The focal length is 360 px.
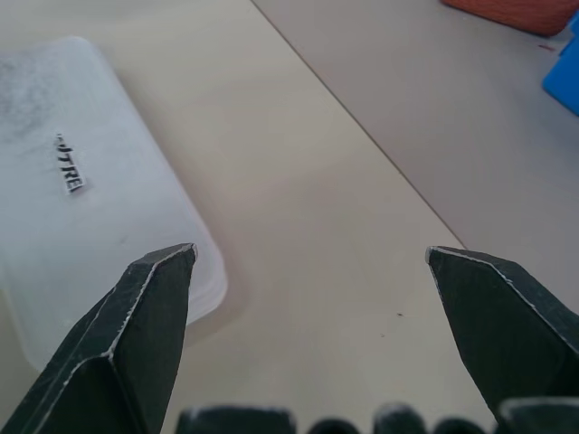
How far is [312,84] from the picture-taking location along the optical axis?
0.890ft

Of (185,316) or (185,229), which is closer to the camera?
(185,316)

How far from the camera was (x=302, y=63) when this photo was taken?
0.282 metres

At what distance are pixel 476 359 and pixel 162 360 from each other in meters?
0.068

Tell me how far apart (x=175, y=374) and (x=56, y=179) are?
0.165 m

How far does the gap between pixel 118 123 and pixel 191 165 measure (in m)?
0.054

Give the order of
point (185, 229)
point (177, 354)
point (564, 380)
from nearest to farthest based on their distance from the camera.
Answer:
point (564, 380), point (177, 354), point (185, 229)

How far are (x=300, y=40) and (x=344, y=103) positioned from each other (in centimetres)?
7.6

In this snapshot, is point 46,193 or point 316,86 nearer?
point 46,193

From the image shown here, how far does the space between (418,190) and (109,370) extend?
21.6 centimetres

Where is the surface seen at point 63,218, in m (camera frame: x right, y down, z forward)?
(-0.117, 0.001, 0.187)

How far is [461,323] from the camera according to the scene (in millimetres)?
85

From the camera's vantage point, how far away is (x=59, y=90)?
0.750 feet

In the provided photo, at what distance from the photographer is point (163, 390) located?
2.84 inches

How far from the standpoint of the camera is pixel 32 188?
193 mm

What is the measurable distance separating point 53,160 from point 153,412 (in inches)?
7.34

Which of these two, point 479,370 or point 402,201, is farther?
point 402,201

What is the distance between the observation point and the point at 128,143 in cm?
21.4

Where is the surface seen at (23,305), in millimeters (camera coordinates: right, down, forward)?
(-123, 41, 166)

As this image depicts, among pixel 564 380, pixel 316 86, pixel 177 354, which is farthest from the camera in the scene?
pixel 316 86

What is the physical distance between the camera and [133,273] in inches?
2.88

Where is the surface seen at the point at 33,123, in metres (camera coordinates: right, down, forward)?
(-0.152, -0.057, 0.214)

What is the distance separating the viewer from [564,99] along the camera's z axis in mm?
287
